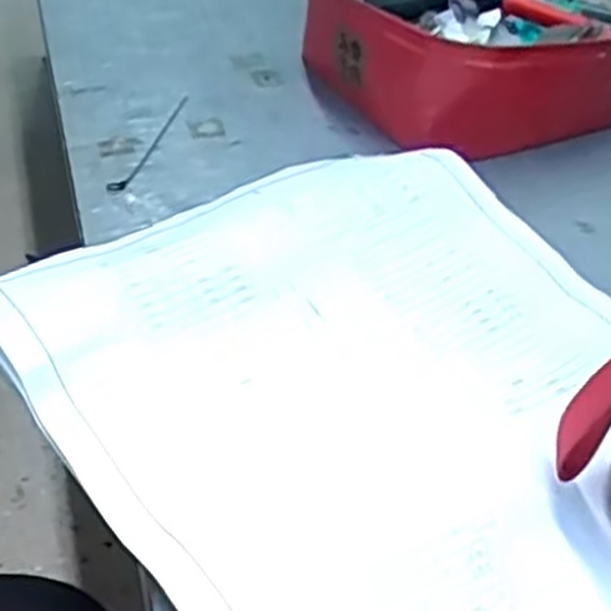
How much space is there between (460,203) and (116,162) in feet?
0.73

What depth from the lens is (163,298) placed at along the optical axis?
473mm

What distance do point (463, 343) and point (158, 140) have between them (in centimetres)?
26.1

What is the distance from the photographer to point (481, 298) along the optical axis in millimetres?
515

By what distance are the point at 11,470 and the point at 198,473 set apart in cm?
56.6

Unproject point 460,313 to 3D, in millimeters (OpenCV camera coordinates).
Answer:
(83, 5, 510)

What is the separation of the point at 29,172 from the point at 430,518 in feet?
3.53

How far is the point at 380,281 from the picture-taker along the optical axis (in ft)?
1.69

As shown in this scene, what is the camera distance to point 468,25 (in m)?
0.72

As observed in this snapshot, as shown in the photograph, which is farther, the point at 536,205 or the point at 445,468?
the point at 536,205

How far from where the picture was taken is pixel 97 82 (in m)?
0.66

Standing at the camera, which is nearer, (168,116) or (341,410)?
(341,410)

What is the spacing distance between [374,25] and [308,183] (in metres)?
0.16

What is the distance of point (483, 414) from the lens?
0.45 m

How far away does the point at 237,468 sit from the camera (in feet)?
1.36

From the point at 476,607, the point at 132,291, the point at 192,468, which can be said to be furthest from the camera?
the point at 132,291

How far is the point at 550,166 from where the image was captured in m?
0.65

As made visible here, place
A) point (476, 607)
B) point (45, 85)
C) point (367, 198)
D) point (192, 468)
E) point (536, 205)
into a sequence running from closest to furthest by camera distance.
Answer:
point (476, 607) → point (192, 468) → point (367, 198) → point (536, 205) → point (45, 85)

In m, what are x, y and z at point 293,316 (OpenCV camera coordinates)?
(-0.007, 0.006, 0.491)

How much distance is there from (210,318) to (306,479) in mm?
108

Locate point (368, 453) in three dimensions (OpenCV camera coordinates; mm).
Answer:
(29, 69, 429)

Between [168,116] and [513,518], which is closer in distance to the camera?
[513,518]

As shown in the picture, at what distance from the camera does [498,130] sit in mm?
636
